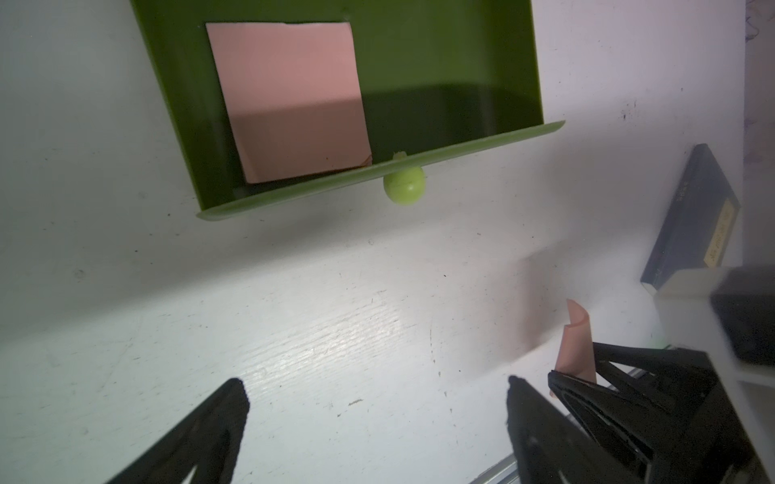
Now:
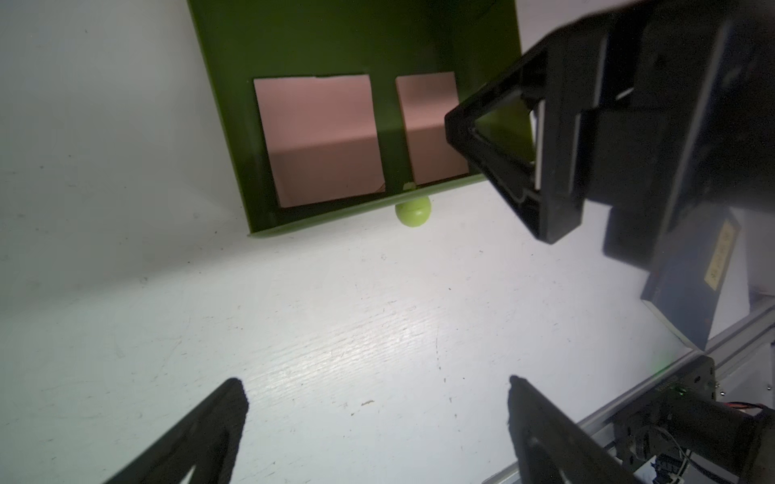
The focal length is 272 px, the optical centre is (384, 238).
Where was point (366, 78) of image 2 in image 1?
[346, 26]
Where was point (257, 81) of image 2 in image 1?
[210, 26]
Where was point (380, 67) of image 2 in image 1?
[364, 14]
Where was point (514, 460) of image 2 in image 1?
[511, 454]
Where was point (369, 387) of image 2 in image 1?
[356, 385]
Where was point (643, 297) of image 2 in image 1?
[643, 279]
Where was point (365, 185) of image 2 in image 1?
[349, 157]
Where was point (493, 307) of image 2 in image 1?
[490, 294]
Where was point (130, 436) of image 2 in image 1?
[75, 455]
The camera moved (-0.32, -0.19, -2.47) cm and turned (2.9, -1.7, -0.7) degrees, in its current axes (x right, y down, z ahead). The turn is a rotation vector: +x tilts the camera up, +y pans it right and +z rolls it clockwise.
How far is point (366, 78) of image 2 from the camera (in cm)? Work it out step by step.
In image 1: (346, 26)
Lens distortion: small, but non-square pixels can throw off triangulation
Estimated depth ≈ 19.9 cm
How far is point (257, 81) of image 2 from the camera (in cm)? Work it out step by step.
In image 1: (210, 26)
Lens distortion: small, but non-square pixels can throw off triangulation
Estimated depth ≈ 17.6 cm
